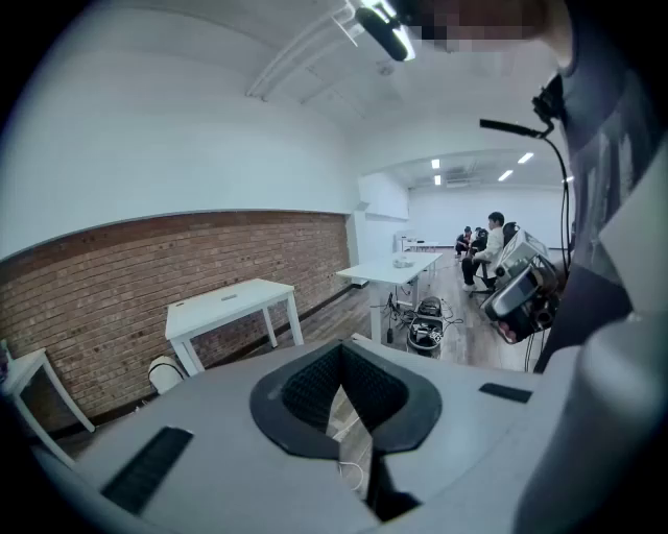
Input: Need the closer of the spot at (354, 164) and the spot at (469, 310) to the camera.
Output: The spot at (469, 310).
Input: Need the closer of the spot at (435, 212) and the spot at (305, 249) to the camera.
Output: The spot at (305, 249).
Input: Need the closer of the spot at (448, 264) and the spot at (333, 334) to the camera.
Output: The spot at (333, 334).
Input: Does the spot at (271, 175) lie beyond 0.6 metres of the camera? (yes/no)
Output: Yes.
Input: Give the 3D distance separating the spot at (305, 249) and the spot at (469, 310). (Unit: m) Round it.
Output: 2.3 metres.
